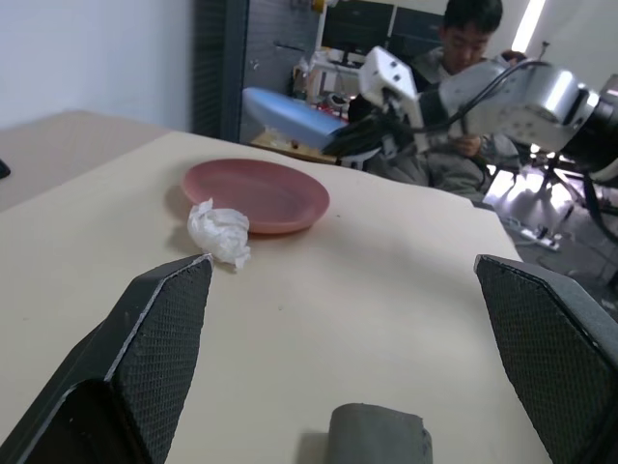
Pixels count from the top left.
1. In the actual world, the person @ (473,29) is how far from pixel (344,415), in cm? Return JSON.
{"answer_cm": 120.4}
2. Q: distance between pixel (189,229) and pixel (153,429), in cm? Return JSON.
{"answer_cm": 32.4}
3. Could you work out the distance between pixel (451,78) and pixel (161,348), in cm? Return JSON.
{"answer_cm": 40.3}
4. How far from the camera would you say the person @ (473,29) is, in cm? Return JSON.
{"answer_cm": 108.6}
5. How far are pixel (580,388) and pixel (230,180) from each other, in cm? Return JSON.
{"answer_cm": 51.6}
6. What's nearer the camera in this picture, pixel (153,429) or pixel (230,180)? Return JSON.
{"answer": "pixel (153,429)"}
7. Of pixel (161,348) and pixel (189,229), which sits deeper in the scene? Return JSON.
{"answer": "pixel (189,229)"}
